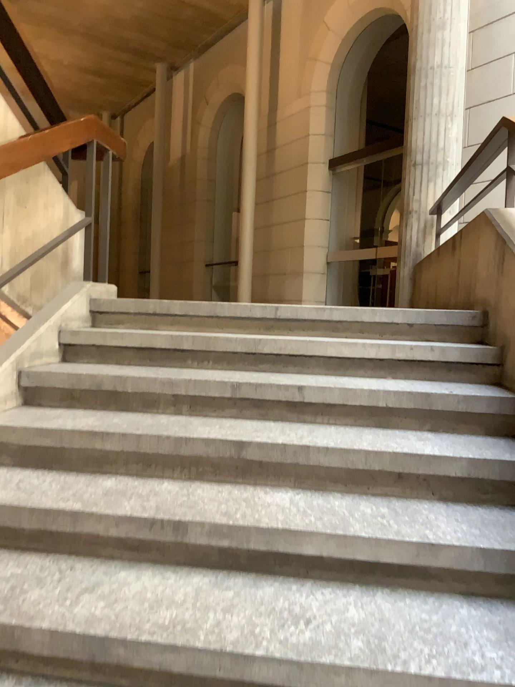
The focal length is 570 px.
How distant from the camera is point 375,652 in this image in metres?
1.25

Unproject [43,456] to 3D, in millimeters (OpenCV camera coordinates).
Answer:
(-754, 424, 2023)

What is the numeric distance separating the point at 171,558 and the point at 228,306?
1.49m

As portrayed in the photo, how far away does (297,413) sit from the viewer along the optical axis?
7.12 ft

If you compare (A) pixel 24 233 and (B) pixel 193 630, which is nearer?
(B) pixel 193 630

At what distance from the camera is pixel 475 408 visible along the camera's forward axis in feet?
6.88

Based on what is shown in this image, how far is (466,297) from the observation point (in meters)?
3.05

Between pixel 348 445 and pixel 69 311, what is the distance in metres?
1.50

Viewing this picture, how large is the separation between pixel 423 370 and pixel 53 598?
5.34 ft

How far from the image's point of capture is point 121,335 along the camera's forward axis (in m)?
2.62

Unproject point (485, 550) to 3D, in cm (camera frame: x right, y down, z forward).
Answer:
(59, 55, 147)

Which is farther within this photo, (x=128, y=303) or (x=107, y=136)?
(x=107, y=136)

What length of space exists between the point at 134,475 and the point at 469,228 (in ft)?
7.06

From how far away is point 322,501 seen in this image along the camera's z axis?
175 centimetres

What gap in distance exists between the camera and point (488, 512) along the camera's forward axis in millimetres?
1723

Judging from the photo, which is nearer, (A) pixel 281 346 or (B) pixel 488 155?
(A) pixel 281 346

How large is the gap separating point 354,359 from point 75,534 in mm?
1336

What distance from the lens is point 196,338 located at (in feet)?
8.42

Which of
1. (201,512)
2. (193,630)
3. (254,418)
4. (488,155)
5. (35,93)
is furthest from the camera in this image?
(488,155)

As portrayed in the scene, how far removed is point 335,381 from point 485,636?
1.09m

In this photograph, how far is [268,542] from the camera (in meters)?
1.55

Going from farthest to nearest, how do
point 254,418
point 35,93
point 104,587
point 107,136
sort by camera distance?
point 107,136, point 35,93, point 254,418, point 104,587

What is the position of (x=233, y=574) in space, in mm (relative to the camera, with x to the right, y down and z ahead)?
(-63, 651, 1567)
